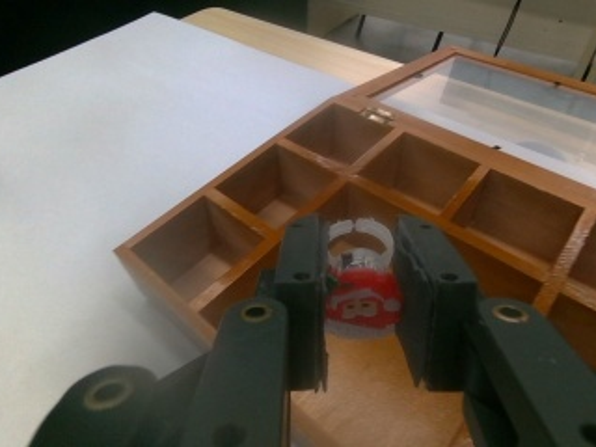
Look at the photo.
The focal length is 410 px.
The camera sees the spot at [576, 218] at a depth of 22.3 cm.
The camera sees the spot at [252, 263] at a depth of 21.3 cm.
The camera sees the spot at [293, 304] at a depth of 7.1 cm.
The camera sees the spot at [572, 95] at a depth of 34.5 cm.
